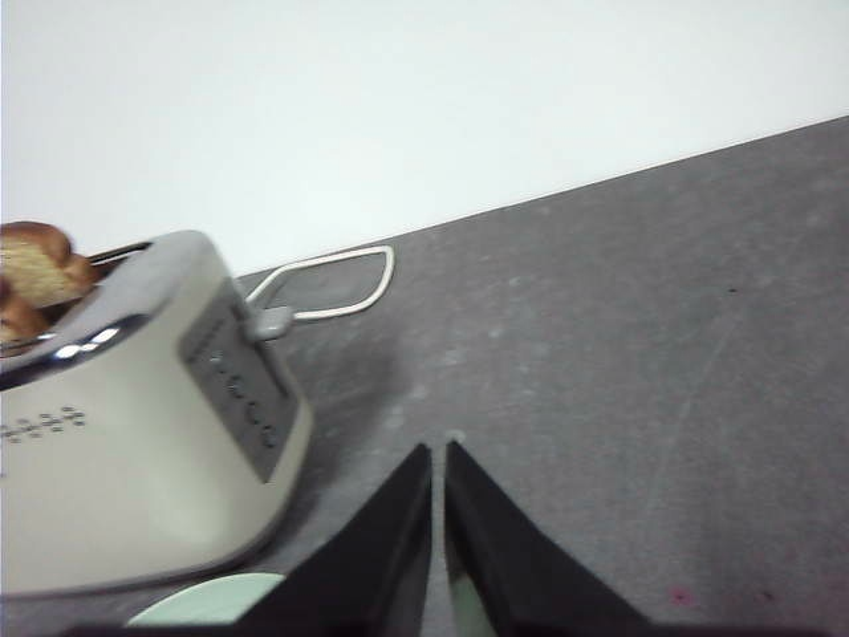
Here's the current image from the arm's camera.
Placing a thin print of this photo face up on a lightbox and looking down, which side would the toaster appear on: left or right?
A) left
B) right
A)
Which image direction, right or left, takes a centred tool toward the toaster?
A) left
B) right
A)
